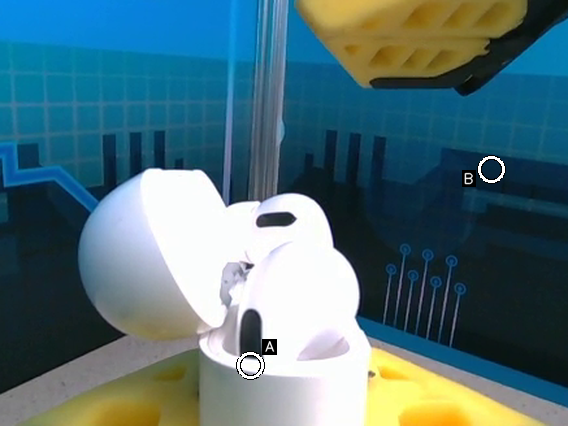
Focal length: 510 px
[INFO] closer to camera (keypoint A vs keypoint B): keypoint A
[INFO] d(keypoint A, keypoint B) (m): 0.711
